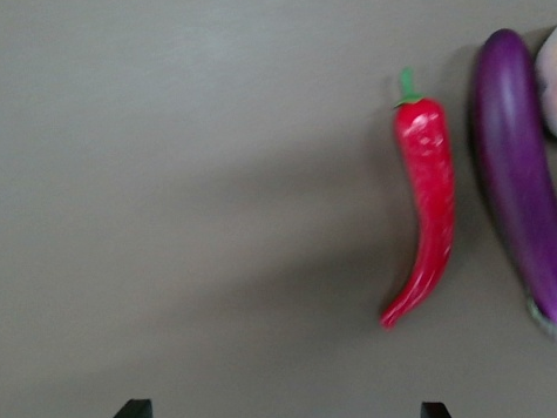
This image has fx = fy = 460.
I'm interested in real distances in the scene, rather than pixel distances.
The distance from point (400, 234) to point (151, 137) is 17.6 cm.
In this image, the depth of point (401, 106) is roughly 28.3 cm.
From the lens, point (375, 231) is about 31.1 cm away.
